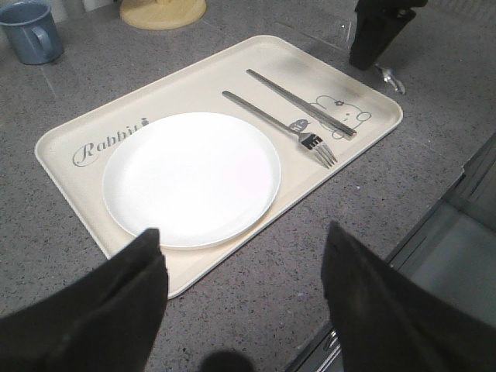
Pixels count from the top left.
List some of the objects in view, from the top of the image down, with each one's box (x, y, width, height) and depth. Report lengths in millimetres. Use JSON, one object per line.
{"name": "blue mug", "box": [0, 1, 64, 63], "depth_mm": 521}
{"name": "beige tray", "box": [36, 36, 366, 262], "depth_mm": 440}
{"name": "metal fork", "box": [222, 91, 115, 77], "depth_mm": 426}
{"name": "white plate", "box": [103, 112, 178, 137], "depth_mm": 408}

